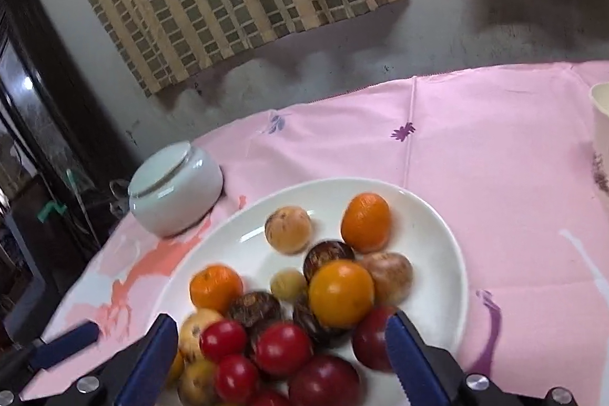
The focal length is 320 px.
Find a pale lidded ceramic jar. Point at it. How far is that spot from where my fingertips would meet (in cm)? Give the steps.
Where the fingertips would meet: at (286, 322), depth ~ 12.9 cm
Pale lidded ceramic jar: at (175, 189), depth ~ 38.2 cm
Ahead = object depth - fingertip depth = 38.2 - 12.9 = 25.3 cm
Right of the fingertips ~ -13.5 cm
Down from the fingertips ~ -9.0 cm
Total distance = sqrt(ahead**2 + right**2 + down**2) = sqrt(25.3**2 + (-13.5)**2 + (-9.0)**2) = 30.1 cm
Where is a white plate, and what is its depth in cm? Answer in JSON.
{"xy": [445, 257], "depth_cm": 19.0}
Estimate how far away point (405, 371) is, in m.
0.092
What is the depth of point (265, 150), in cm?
44.2
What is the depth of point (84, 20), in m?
0.905
